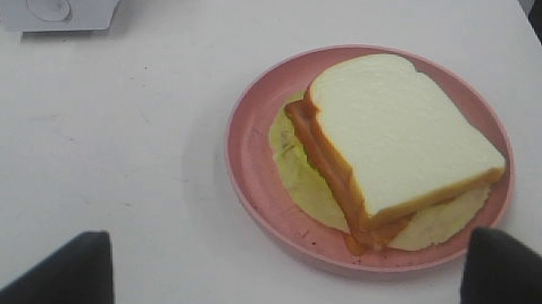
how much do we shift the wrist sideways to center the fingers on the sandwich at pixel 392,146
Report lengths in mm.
76 millimeters right
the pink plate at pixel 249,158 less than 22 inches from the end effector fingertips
yes
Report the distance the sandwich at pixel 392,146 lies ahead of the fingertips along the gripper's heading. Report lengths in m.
about 0.252 meters
